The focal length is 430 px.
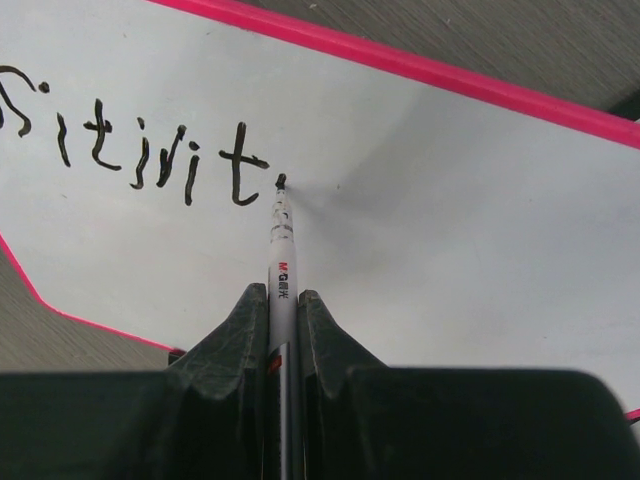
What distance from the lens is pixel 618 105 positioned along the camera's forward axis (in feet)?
1.193

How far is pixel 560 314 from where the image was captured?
0.222m

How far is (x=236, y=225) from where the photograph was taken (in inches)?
8.56

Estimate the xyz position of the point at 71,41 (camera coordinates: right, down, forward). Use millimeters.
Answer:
(-93, -74, 156)

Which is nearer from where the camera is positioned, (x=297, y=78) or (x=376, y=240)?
(x=297, y=78)

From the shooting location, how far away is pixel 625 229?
7.05 inches

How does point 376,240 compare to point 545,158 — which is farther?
point 376,240

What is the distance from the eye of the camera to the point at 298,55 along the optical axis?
0.471 ft

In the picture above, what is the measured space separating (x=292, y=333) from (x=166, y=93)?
0.358 ft

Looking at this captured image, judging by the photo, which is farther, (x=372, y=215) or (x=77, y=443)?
(x=372, y=215)

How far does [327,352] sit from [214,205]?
137 millimetres

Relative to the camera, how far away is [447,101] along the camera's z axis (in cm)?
14.8

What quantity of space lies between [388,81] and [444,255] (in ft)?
0.302

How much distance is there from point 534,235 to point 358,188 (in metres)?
0.077

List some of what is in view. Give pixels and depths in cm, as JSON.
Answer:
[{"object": "marker", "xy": [283, 235], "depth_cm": 14.9}]

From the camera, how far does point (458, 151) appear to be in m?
0.162

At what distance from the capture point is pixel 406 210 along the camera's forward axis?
18.9 centimetres

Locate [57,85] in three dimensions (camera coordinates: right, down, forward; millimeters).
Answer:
(-109, -64, 172)
